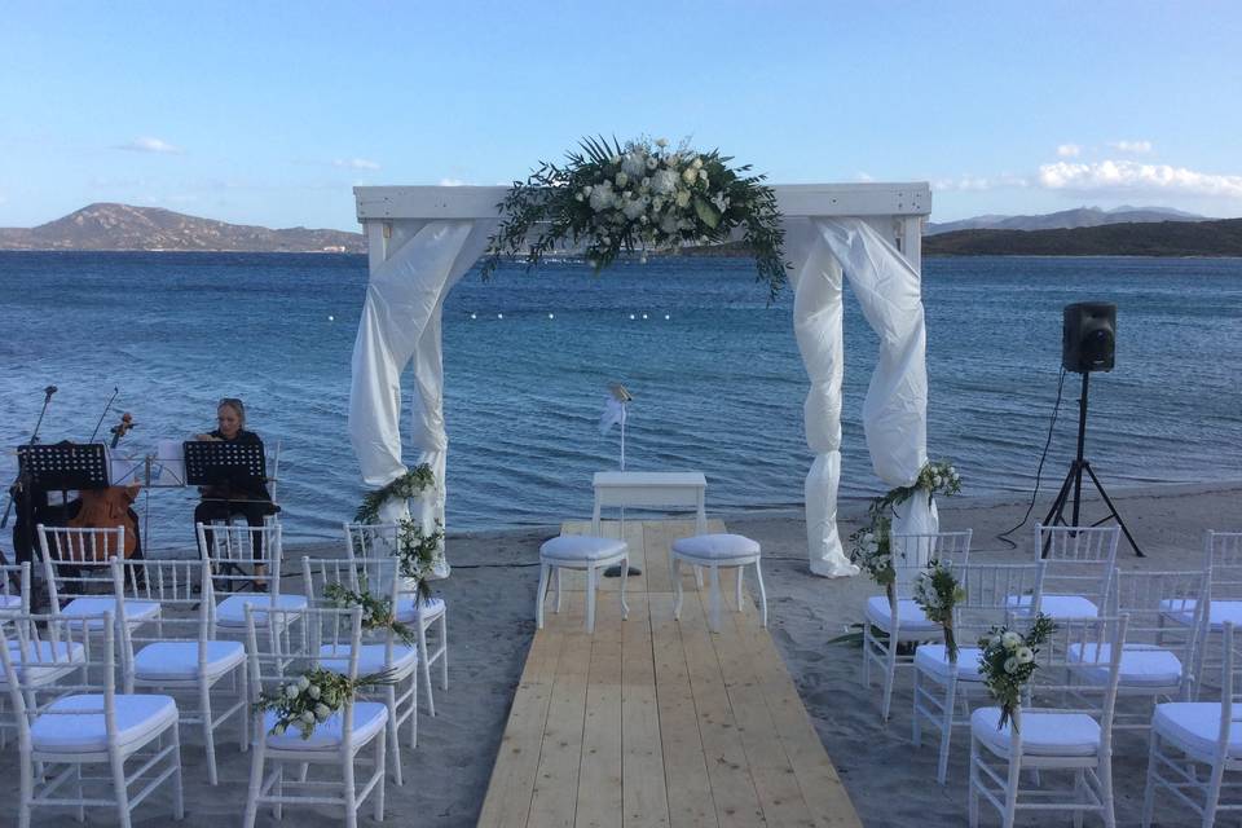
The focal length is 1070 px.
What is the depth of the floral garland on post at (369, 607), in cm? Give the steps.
Edge pixels: (324, 597), (409, 627)
Physical size ≈ 34.0 cm
Apparent size = sqrt((409 - 324)^2 + (627 - 597)^2) = 90 px
Distance from the camera = focal length * physical size / apparent size = 1070 * 34.0 / 90 = 404.2 cm
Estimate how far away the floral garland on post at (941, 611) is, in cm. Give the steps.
Edge pixels: (915, 580), (958, 655)
Physical size ≈ 32.7 cm
Apparent size = sqrt((958 - 915)^2 + (655 - 580)^2) = 86 px
Distance from the camera = focal length * physical size / apparent size = 1070 * 32.7 / 86 = 406.8 cm
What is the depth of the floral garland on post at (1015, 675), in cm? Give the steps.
Edge pixels: (1044, 615), (1000, 728)
Physical size ≈ 40.1 cm
Apparent size = sqrt((1044 - 1000)^2 + (728 - 615)^2) = 121 px
Distance from the camera = focal length * physical size / apparent size = 1070 * 40.1 / 121 = 354.6 cm
